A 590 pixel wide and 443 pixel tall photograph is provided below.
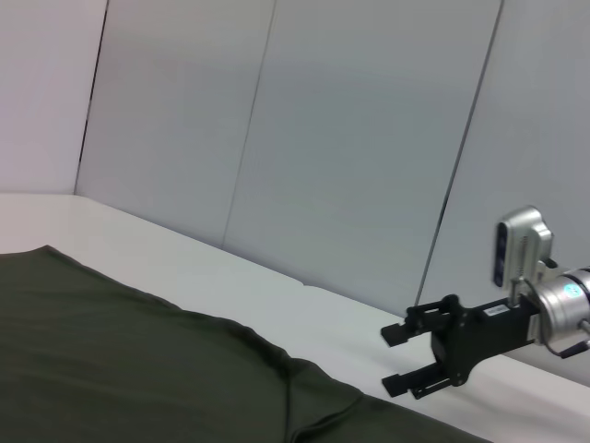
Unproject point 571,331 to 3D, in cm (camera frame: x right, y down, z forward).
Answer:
(25.8, 9.8, 52.0)

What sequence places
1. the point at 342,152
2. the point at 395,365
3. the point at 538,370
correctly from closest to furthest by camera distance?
the point at 395,365
the point at 538,370
the point at 342,152

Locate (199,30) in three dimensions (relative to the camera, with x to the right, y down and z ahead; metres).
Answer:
(-0.169, -0.368, 1.071)

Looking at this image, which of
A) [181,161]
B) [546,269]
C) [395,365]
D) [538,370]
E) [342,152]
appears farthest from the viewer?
[181,161]

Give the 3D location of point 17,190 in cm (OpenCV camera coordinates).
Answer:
(-52.5, -6.7, 110.1)

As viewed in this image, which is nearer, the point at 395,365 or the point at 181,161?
the point at 395,365

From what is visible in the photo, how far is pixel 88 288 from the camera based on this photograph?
68.4 cm

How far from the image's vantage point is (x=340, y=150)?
0.950 meters

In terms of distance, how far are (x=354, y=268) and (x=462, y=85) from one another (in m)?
0.334

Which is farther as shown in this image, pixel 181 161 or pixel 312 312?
pixel 181 161

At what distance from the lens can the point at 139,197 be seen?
1150 millimetres

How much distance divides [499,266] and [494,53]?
408 mm

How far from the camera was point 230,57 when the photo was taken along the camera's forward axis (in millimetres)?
1043

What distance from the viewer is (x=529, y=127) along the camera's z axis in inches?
32.19

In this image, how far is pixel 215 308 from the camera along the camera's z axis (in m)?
0.730

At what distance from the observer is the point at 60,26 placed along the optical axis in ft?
3.542

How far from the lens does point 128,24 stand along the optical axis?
1142 millimetres

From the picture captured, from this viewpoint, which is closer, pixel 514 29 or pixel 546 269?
pixel 546 269

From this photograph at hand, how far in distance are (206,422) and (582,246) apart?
593 millimetres

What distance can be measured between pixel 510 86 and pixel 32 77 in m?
0.838

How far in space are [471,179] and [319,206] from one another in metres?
0.254

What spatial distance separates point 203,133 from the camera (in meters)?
1.075

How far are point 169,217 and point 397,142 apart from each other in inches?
18.92
